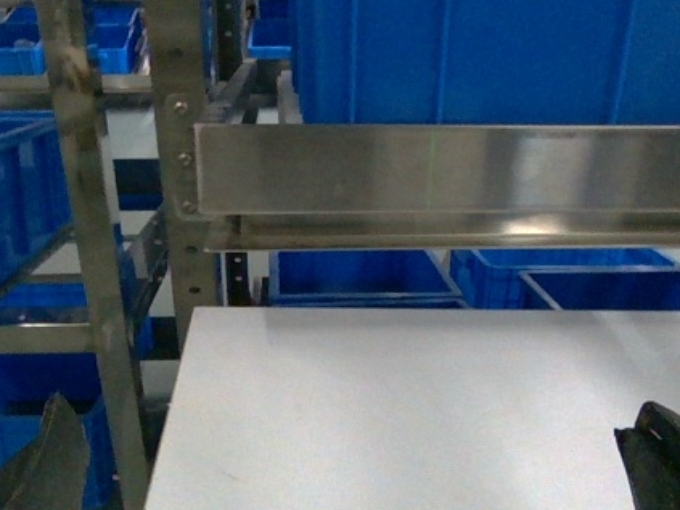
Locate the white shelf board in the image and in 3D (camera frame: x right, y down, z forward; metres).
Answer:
(418, 468), at (0.053, 0.145, 0.435)

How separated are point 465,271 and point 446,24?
105.0 centimetres

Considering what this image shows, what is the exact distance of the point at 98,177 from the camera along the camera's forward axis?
610 millimetres

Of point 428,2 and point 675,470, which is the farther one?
point 428,2

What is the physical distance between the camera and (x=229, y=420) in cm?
46.8

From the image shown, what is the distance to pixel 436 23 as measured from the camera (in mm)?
493

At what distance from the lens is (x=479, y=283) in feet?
4.675

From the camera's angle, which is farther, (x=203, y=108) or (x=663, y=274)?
(x=663, y=274)

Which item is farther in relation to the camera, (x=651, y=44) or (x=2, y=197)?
(x=2, y=197)

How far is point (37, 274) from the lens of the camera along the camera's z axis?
0.882 m

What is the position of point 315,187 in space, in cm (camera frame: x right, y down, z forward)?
(-2.0, -5.3, 52.0)

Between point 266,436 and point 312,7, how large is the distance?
0.316 m

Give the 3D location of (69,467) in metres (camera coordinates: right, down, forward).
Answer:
(-0.040, 0.031, 0.093)

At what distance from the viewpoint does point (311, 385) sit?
510 mm

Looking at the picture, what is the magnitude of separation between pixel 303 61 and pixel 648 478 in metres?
0.468

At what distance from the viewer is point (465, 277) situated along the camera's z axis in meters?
1.497

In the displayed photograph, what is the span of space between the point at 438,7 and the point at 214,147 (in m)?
0.194

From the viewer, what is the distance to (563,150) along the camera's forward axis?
0.523 metres
